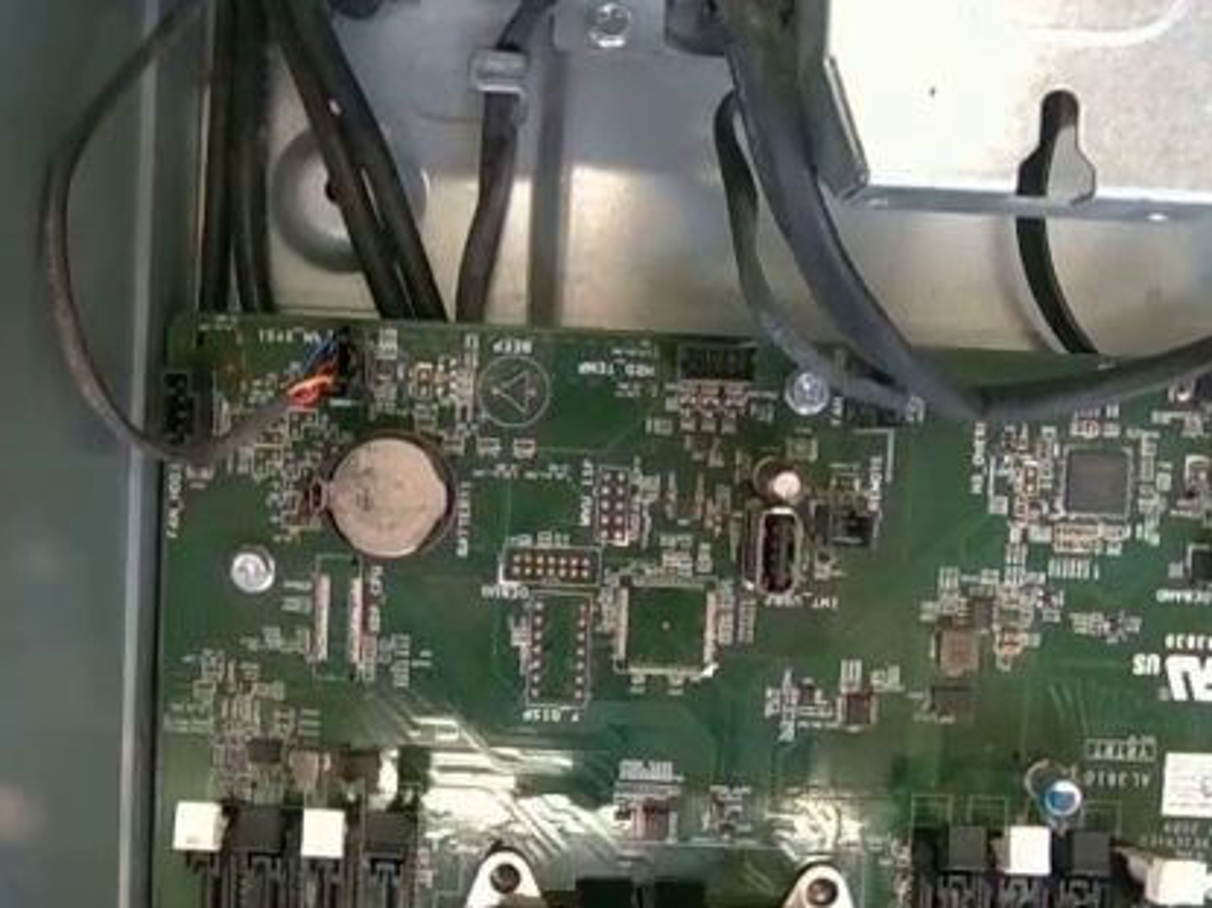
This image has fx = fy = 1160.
Question: Give your best guess for how wide the round coin battery near (384, 494) is.
Answer: Approximately 0.022m

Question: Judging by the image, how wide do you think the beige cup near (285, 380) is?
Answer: I can't find the beige cup in this picture.

Question: At which pixel can you see the green motherboard, and how far away, in meters?
Answer: (673, 617), 0.203m

